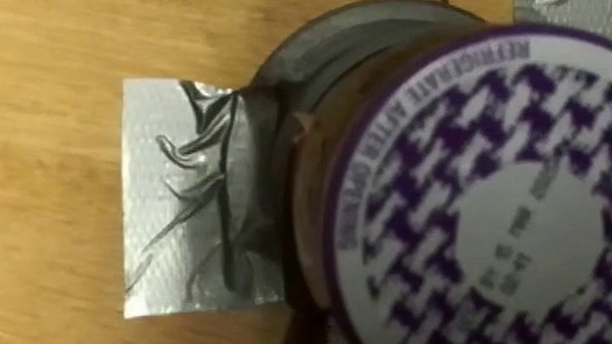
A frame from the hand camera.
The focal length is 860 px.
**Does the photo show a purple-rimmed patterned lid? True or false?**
true

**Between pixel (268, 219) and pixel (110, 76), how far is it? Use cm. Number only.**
6.2

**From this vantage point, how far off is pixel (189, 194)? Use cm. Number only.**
26.2

